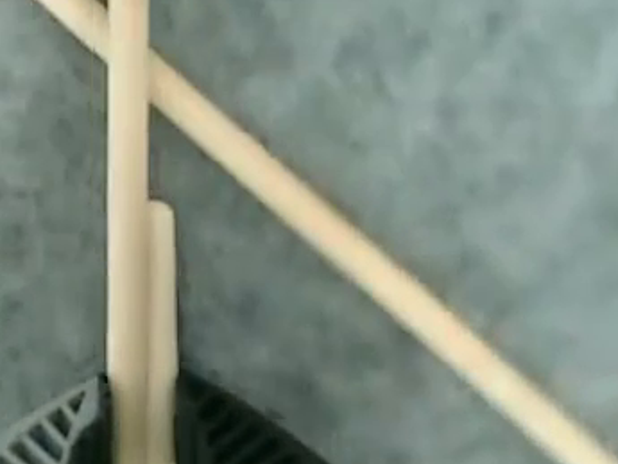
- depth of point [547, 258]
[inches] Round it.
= 6
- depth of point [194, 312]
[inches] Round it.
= 6
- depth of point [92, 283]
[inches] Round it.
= 5
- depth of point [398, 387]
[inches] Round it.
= 6
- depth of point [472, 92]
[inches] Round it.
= 5
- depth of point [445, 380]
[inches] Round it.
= 6
